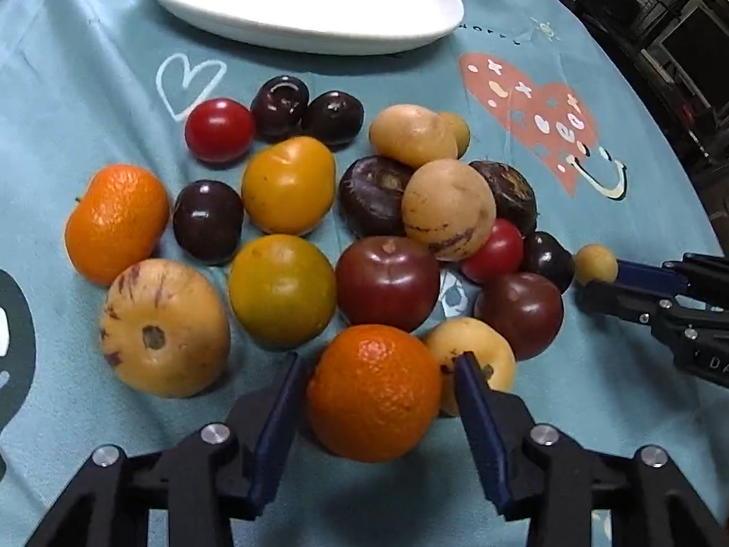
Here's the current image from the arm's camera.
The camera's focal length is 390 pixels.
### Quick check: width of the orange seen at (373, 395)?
roughly 0.039 metres

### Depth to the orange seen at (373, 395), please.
roughly 0.102 metres

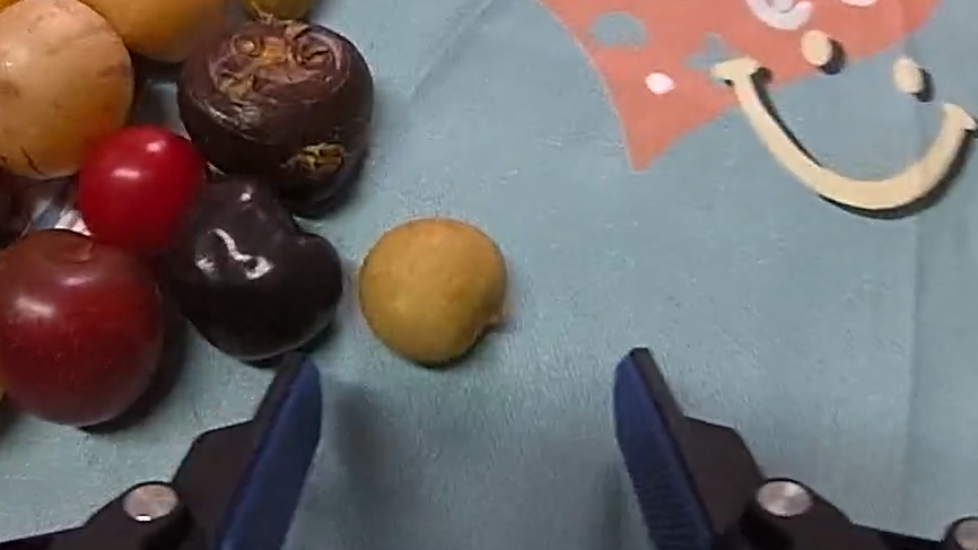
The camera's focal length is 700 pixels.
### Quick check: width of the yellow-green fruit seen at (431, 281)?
roughly 0.028 metres

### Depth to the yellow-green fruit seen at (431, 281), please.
roughly 0.124 metres

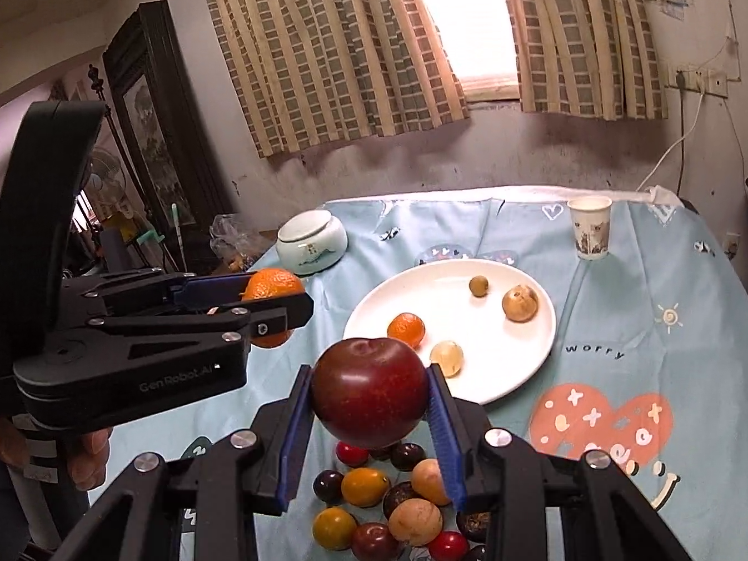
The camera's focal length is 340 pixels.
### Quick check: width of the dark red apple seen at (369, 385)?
roughly 0.036 metres

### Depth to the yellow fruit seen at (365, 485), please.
roughly 0.262 metres

